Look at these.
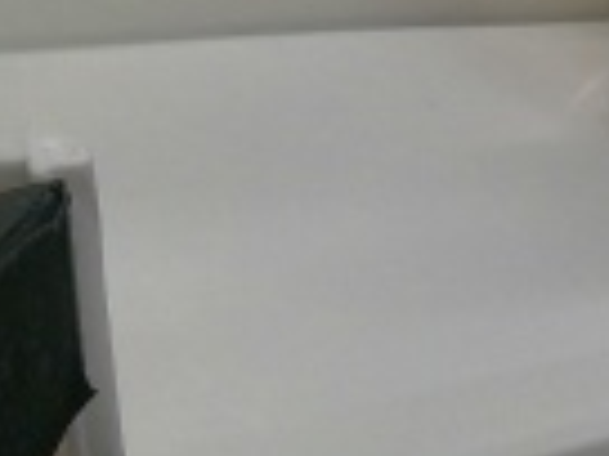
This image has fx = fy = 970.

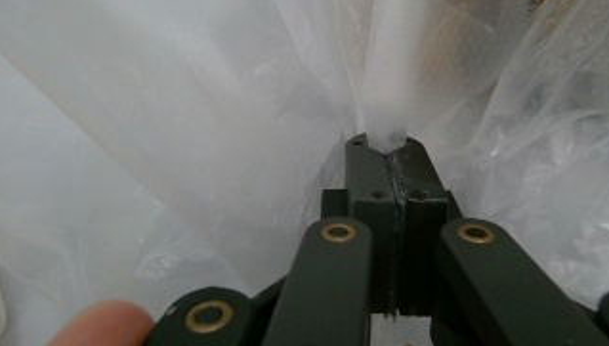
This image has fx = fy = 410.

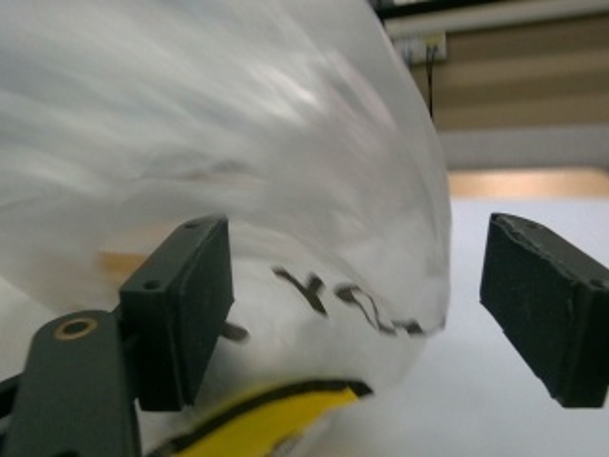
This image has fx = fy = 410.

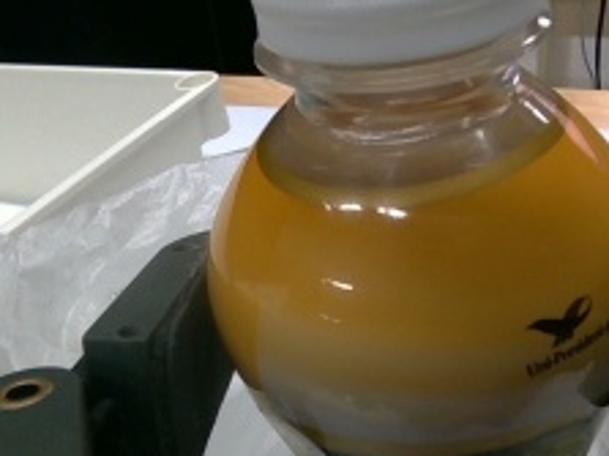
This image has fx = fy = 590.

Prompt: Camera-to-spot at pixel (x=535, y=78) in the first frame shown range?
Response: about 31.1 centimeters

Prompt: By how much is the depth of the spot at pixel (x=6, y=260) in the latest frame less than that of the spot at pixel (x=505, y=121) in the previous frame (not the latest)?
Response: 118.8 centimeters

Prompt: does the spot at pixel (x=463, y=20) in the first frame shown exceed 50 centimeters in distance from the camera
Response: no

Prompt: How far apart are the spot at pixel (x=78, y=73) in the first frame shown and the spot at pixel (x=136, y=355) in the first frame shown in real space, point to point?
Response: about 11.1 centimeters

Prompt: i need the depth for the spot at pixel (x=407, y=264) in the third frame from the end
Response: about 8.6 centimeters

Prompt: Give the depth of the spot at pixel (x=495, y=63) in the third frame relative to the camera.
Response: about 128.9 centimeters

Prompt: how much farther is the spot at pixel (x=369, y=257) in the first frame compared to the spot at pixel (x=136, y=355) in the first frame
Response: about 3.3 centimeters

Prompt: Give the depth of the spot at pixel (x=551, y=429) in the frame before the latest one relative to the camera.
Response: about 19.2 centimeters

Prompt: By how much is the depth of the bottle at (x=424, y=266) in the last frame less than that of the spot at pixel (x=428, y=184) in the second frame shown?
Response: 2.4 centimeters

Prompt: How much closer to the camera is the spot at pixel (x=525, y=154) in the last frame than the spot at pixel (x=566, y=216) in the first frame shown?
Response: 18.4 centimeters

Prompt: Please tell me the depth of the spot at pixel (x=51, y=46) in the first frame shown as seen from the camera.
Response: about 28.7 centimeters

